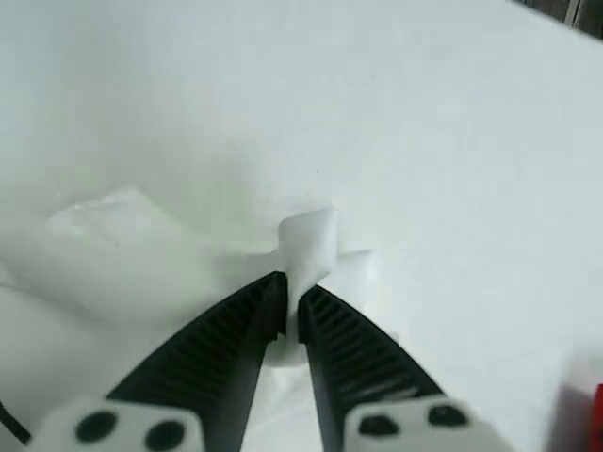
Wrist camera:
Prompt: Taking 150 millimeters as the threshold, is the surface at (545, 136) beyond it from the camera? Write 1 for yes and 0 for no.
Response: 1

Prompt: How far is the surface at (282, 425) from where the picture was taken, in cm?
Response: ~15.7 centimeters.

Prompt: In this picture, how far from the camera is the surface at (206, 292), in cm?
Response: ~16.4 centimeters.

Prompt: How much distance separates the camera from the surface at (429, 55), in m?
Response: ~0.200 meters.

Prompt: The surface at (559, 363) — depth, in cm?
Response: ~17.5 centimeters.

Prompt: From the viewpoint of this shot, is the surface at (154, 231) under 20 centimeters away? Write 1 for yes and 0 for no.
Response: 1

